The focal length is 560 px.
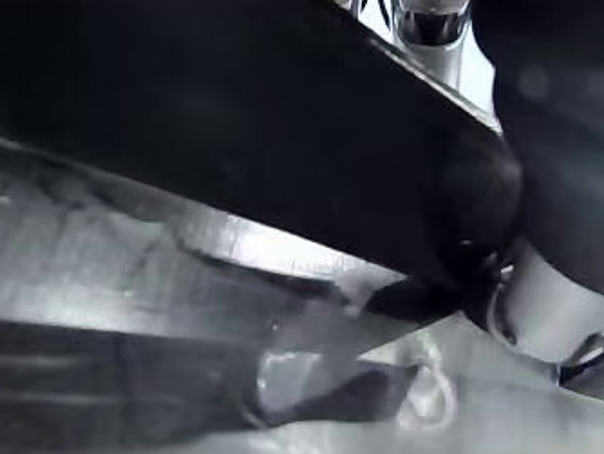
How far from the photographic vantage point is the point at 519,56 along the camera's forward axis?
65 mm

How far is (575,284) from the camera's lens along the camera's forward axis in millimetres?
87

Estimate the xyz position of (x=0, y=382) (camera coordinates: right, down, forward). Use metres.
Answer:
(-0.065, 0.034, 0.132)

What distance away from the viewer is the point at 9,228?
147mm

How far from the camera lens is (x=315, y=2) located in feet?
0.300

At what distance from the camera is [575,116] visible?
0.207ft

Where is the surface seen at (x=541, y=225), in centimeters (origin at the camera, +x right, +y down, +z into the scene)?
(3.6, 0.0, 8.1)

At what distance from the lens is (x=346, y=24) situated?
9.5 centimetres

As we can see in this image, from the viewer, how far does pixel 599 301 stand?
0.087 m

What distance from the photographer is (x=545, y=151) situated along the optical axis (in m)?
0.069

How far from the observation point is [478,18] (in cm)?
7.1
